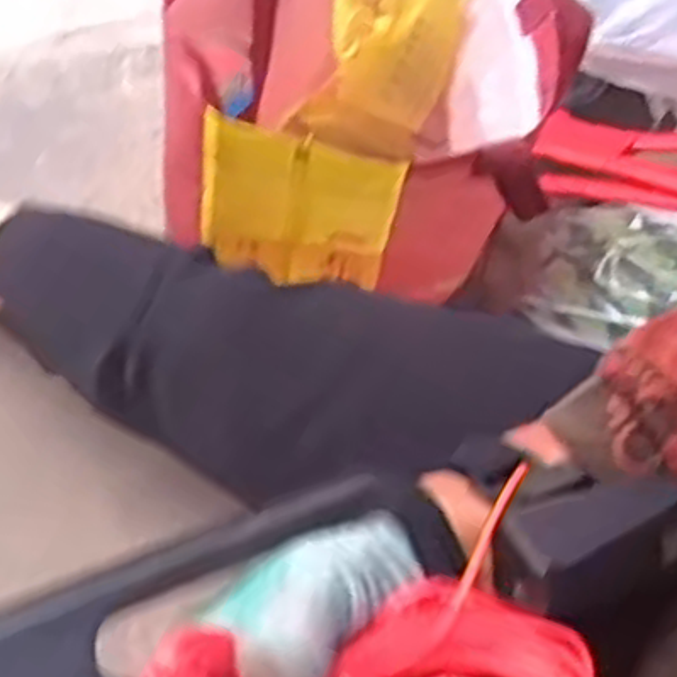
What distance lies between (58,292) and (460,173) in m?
0.281

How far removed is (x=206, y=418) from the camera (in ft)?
1.996

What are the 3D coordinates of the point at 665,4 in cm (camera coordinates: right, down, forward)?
(22.2, -23.2, 75.5)

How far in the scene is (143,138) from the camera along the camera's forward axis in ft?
3.113

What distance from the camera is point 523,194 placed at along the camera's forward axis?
0.651m

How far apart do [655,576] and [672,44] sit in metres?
0.504

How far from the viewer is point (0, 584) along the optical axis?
81.8 cm

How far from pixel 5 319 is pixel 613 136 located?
458mm

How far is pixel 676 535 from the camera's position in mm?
374

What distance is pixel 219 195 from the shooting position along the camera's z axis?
2.231 ft

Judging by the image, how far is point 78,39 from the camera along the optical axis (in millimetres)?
954

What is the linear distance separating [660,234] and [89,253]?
0.375 meters

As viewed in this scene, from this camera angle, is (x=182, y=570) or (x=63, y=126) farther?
(x=63, y=126)

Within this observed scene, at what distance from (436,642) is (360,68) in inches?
23.14

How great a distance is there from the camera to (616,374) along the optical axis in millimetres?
419

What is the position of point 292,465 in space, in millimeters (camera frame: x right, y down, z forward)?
(-27, 70, 595)

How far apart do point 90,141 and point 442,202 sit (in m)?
0.386

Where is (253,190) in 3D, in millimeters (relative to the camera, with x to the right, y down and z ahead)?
(-56, -96, 675)

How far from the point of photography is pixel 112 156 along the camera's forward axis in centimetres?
91.9
